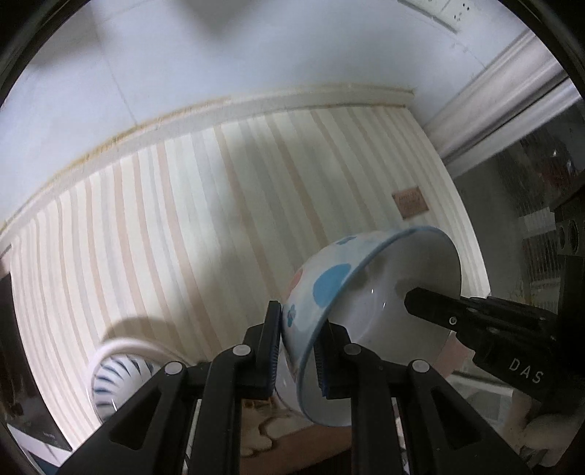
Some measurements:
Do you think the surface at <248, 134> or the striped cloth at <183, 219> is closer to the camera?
the striped cloth at <183, 219>
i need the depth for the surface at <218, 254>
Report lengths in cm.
25.2 cm
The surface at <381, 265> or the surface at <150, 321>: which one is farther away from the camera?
the surface at <150, 321>
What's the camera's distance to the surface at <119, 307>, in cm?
21.0 cm
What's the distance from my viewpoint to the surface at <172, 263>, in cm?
23.8 cm
